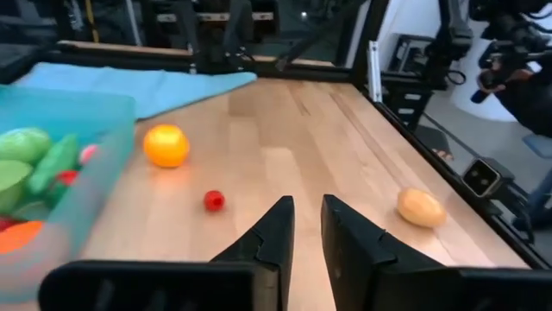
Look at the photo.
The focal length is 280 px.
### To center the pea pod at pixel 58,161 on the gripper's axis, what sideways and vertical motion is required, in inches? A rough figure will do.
Left by 10 inches and down by 2 inches.

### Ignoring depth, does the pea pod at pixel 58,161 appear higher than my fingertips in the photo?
Yes.

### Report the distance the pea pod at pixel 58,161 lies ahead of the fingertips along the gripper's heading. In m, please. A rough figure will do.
0.19 metres.

